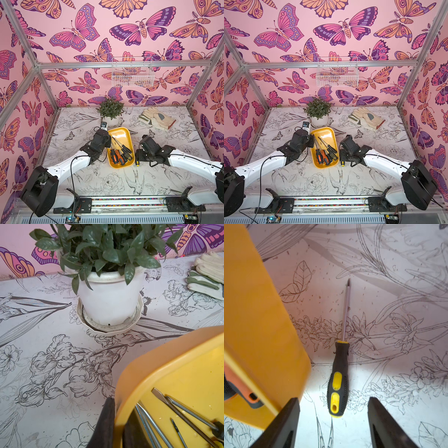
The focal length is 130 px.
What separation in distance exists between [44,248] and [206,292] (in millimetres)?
375

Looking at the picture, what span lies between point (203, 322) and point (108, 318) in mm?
229

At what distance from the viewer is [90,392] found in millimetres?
236

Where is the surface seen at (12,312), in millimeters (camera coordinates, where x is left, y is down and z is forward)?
(257, -58, 343)

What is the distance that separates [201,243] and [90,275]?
0.498 metres

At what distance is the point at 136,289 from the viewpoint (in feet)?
0.762

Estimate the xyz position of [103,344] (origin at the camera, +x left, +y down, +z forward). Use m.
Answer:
(0.020, 0.017, 0.281)

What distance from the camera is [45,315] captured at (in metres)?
0.330

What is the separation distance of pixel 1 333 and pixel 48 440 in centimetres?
24.9

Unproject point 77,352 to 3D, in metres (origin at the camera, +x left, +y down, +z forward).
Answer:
(0.074, 0.032, 0.276)

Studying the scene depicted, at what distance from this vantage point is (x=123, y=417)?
66mm

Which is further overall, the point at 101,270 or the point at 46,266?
the point at 46,266

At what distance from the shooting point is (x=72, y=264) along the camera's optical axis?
150mm

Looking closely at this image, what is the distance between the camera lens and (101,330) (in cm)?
29.4

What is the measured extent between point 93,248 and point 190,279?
314 mm

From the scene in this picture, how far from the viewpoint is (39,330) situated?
0.310 m

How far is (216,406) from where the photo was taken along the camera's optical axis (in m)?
0.144

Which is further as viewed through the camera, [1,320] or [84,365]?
[1,320]

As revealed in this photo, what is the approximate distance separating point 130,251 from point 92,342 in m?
0.201

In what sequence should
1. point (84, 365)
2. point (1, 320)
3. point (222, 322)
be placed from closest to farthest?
point (84, 365) → point (222, 322) → point (1, 320)

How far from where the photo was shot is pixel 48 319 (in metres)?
0.323

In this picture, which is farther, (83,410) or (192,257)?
(192,257)

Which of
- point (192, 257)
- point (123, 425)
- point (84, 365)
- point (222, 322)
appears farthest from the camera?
point (192, 257)
